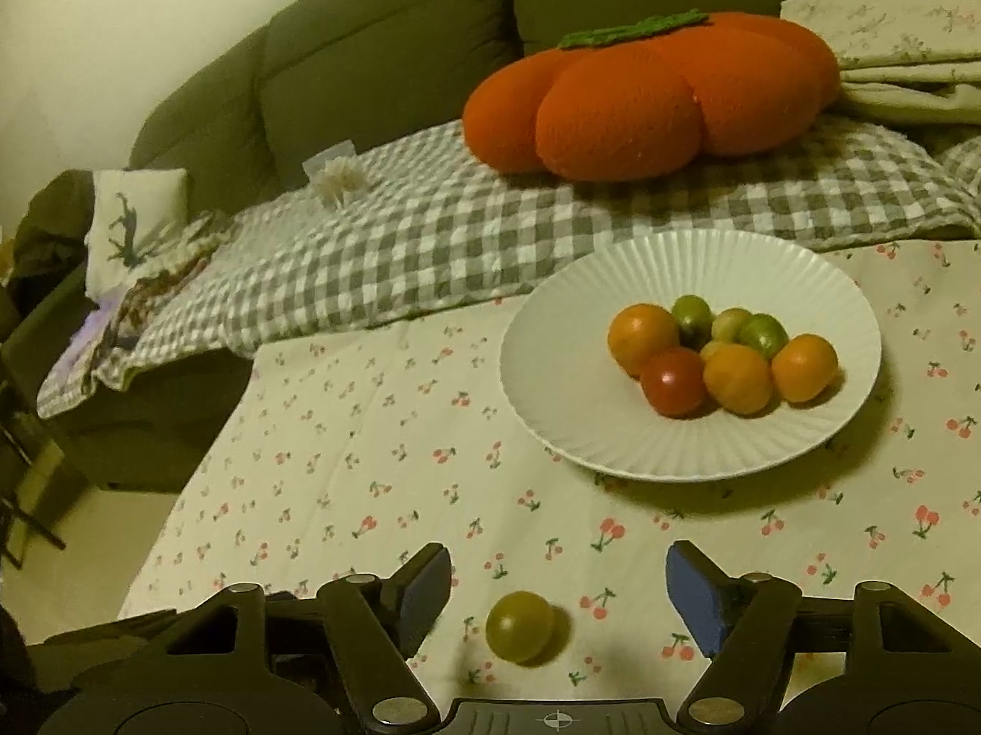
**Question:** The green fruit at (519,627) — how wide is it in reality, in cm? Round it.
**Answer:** 3cm

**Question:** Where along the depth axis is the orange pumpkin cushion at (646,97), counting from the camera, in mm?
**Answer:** 326mm

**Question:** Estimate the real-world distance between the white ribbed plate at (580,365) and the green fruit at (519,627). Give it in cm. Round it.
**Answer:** 16cm

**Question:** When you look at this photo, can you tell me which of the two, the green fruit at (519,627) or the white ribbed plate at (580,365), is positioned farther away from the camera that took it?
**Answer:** the white ribbed plate

